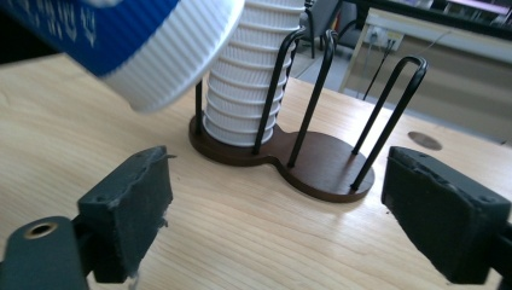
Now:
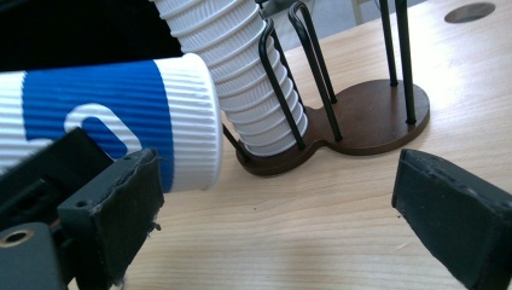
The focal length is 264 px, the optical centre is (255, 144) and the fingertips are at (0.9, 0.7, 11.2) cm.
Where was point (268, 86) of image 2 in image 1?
[267, 79]
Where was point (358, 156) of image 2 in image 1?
[297, 189]
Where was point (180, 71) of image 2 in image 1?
out of view
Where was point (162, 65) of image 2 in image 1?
out of view
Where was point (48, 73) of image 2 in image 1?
out of view
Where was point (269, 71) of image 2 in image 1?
[278, 67]
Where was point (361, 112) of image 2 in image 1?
[318, 157]
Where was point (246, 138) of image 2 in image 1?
[212, 111]
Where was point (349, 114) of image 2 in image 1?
[309, 151]
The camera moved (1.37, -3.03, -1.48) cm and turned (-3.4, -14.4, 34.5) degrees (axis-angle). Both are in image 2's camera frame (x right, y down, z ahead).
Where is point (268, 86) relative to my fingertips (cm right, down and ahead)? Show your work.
Same point in image 1: (267, 79)
Lens distortion: small
Without the rotation = (267, 79) rotated by (3.4, 14.4, -34.5) degrees = (286, 46)
Parallax in y = 46 − 86 = -40 px
Pixels from centre = 46 − 144 = -98 px
Depth = (focal length × move down − pixels from centre × move ahead) ÷ parallax = (264 × (-3.03) − (-98) × (-1.48)) ÷ (-40) = (-799.92 − 145.04) ÷ (-40) = -944.96 ÷ (-40) = 23.6 cm
Right of the camera = (x − centre x) × depth ÷ focal length = (268 − 255) × 23.6 ÷ 264 = 1.2 cm
Down from the camera = (y − centre y) × depth ÷ focal length = (86 − 144) × 23.6 ÷ 264 = -5.2 cm
From the fingertips = (right, down, depth) − fingertips = (1.2, -5.2, 23.6) − (0.9, 0.7, 11.2) = (0.3, -5.9, 12.4) cm
Would the fingertips close on that exact spot? no
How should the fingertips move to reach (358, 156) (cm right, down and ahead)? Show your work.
Same point in image 1: (297, 189)
Lens distortion: small
Without the rotation = (297, 189) rotated by (3.4, 14.4, -34.5) degrees = (380, 122)
Parallax in y = 122 − 156 = -34 px
Pixels from centre = 122 − 144 = -22 px
Depth = (focal length × move down − pixels from centre × move ahead) ÷ parallax = (264 × (-3.03) − (-22) × (-1.48)) ÷ (-34) = (-799.92 − 32.56) ÷ (-34) = -832.48 ÷ (-34) = 24.5 cm
Right of the camera = (x − centre x) × depth ÷ focal length = (358 − 255) × 24.5 ÷ 264 = 9.6 cm
Down from the camera = (y − centre y) × depth ÷ focal length = (156 − 144) × 24.5 ÷ 264 = 1.1 cm
From the fingertips = (right, down, depth) − fingertips = (9.6, 1.1, 24.5) − (0.9, 0.7, 11.2) = (8.7, 0.4, 13.3) cm
Would the fingertips close on that exact spot? no
